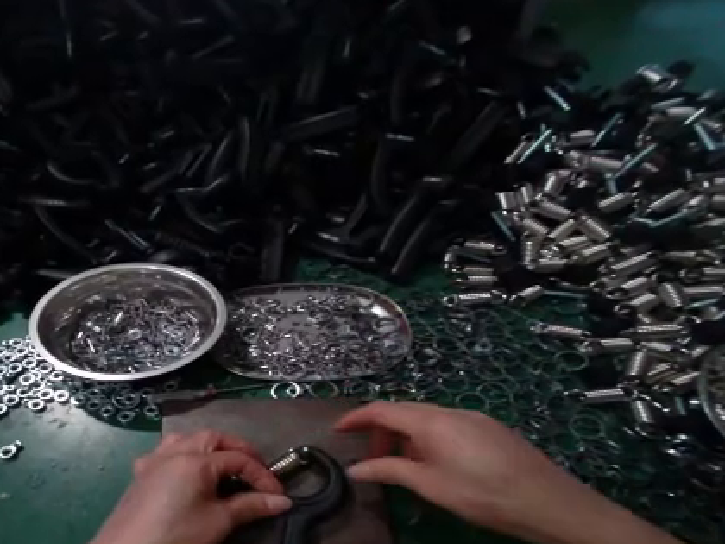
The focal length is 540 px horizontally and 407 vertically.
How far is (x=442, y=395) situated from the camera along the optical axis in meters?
0.445

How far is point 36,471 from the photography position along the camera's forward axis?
32.1 cm

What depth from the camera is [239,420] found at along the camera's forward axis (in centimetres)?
37.9

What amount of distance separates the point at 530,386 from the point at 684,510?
13.8 centimetres

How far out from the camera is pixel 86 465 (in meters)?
0.335

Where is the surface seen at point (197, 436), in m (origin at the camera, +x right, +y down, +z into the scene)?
(-0.097, 0.133, 0.305)

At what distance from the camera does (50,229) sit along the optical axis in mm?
482

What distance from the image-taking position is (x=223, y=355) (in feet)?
1.438

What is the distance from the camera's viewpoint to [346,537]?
1.051 ft

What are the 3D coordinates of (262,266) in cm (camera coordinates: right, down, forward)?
(-9.4, -1.0, 52.0)

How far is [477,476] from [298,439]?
0.139 metres

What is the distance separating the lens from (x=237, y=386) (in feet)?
1.362

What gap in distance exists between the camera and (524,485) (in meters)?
0.262

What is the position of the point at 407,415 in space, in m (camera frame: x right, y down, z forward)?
(0.025, 0.105, 0.306)
